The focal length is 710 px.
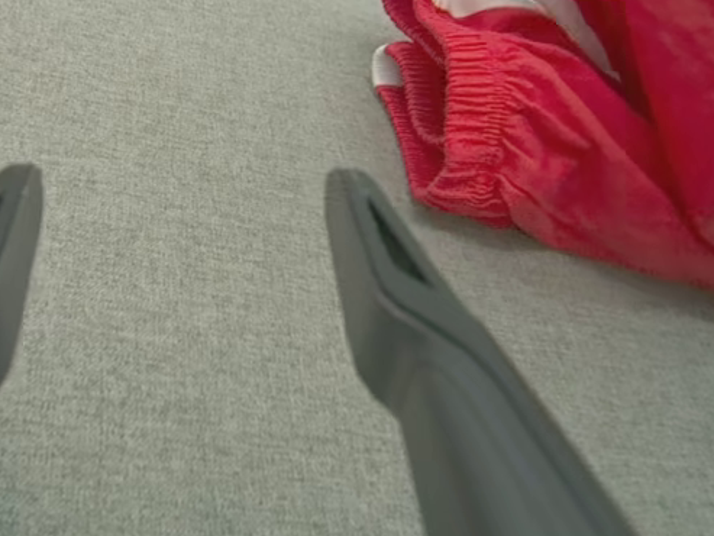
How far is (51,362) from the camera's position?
0.536 ft

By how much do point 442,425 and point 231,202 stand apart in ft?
0.517

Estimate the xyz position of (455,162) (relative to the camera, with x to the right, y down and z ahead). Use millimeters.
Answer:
(31, -35, 238)

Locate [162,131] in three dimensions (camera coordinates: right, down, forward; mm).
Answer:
(-63, -46, 227)

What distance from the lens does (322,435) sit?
0.191 m

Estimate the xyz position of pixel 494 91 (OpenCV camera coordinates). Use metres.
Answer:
(0.045, -0.058, 0.243)

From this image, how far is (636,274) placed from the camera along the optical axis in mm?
297

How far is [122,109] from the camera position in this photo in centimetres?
22.5

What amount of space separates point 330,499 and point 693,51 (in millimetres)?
179

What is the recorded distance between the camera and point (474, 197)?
0.806 ft

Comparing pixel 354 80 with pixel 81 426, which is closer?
pixel 81 426

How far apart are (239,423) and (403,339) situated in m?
0.109

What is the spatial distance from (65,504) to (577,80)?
208 millimetres

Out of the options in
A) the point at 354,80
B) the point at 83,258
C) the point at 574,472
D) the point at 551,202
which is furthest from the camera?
the point at 354,80

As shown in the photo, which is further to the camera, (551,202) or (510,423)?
(551,202)

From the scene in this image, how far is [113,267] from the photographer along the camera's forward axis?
0.612 feet

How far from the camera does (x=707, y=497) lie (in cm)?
24.5

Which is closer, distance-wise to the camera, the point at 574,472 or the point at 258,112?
the point at 574,472

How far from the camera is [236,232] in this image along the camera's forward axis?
0.215 m

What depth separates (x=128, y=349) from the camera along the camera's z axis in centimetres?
17.6

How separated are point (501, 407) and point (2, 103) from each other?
0.615 ft

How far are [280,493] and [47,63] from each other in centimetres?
15.6

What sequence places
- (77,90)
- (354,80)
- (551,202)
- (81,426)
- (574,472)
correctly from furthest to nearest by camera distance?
(354,80) → (551,202) → (77,90) → (81,426) → (574,472)
